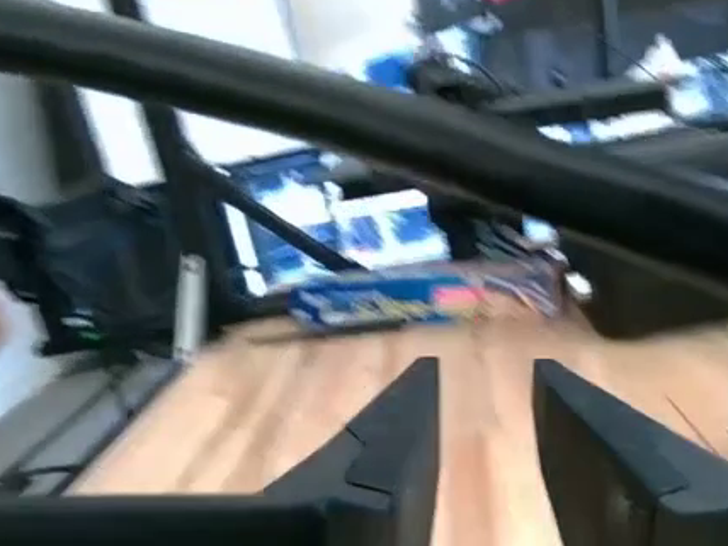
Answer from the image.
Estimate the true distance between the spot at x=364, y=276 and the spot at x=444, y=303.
11.2 cm.
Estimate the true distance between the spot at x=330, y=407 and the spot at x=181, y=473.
13.5 cm.
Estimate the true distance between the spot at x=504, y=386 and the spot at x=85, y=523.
47.0 cm.
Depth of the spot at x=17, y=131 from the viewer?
252.2 cm.
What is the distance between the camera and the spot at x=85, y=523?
3.7 cm.
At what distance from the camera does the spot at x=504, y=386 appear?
47.6 cm.
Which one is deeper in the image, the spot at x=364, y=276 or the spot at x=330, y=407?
The spot at x=364, y=276.
